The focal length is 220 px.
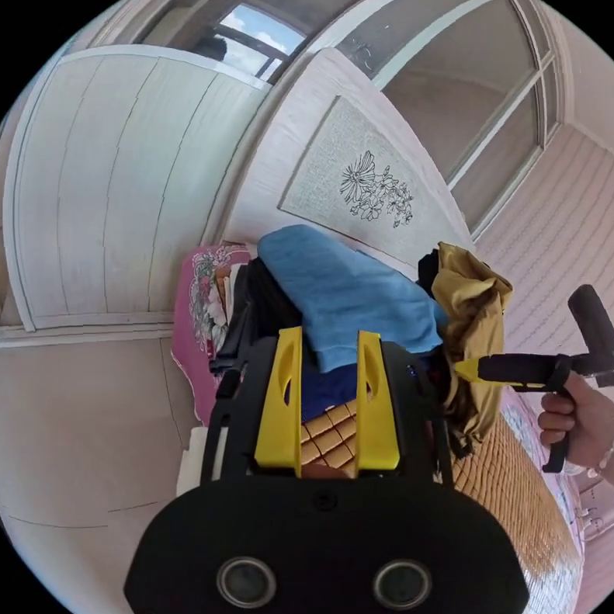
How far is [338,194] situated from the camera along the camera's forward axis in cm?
60.4

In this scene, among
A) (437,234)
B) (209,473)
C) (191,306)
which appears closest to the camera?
(209,473)

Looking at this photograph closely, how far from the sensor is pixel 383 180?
643 mm

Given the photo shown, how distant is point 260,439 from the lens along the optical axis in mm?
64

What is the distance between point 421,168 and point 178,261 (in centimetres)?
95.8

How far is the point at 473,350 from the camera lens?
0.948 feet

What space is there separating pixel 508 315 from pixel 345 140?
1.957 metres

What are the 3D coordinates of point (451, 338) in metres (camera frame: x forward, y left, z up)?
(0.298, -0.231, -0.047)

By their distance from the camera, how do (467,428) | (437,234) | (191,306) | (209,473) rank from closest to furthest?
1. (209,473)
2. (467,428)
3. (191,306)
4. (437,234)

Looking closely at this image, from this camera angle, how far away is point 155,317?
79.7 centimetres

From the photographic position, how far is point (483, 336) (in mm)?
305

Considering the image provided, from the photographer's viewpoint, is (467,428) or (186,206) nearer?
(467,428)

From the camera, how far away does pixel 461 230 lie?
1.212m

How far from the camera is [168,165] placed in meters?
0.468

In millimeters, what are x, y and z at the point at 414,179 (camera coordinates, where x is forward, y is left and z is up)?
(705, -400, 508)

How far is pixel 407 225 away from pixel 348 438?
0.889m

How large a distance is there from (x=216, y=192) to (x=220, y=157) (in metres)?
0.103

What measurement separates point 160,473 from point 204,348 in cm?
45.7

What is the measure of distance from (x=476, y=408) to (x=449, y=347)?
0.157 metres

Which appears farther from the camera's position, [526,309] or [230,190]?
[526,309]

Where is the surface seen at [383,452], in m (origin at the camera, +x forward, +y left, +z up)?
(0.056, -0.024, -0.046)

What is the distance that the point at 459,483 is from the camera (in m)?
0.254

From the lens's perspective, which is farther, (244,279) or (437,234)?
(437,234)
